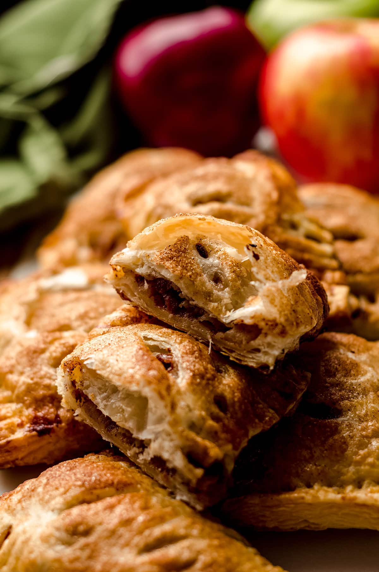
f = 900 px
Q: Across, is the dark red apple @ (193, 81) bigger than 4.3 inches?
A: no
Q: Which is closest to the camera between the dark red apple @ (193, 81) and the apple hand pie @ (174, 402)?
A: the apple hand pie
